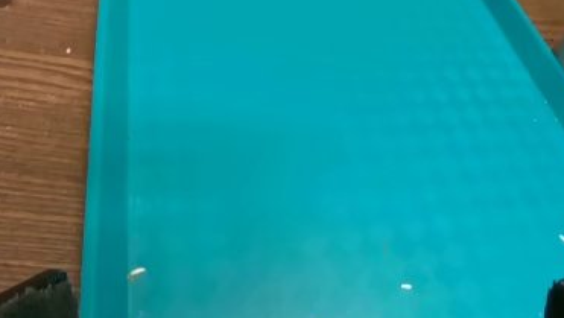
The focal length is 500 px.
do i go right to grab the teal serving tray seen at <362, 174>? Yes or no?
Yes.
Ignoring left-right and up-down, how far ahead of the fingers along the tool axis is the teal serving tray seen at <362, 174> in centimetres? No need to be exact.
16
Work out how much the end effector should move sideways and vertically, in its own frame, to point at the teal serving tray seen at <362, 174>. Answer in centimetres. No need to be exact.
3 right, then 7 down
